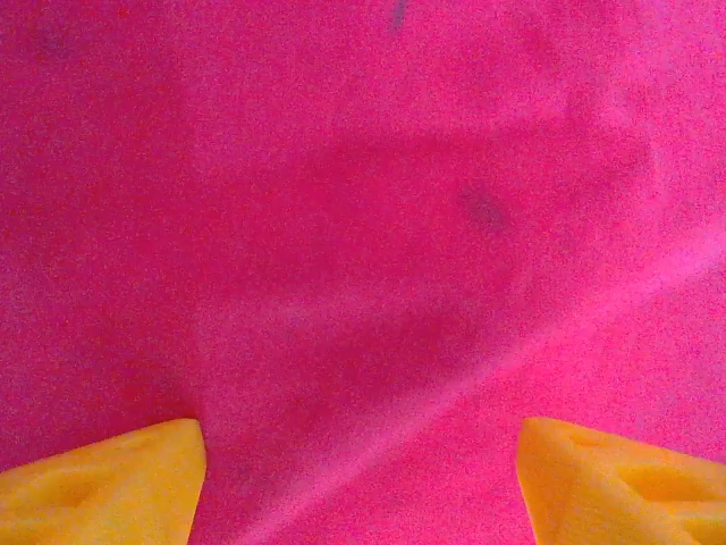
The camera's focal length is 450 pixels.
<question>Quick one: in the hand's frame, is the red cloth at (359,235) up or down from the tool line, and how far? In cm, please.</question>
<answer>Move 3.8 centimetres up.</answer>
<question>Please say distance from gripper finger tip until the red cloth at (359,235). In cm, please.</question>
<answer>4.4 centimetres away.</answer>
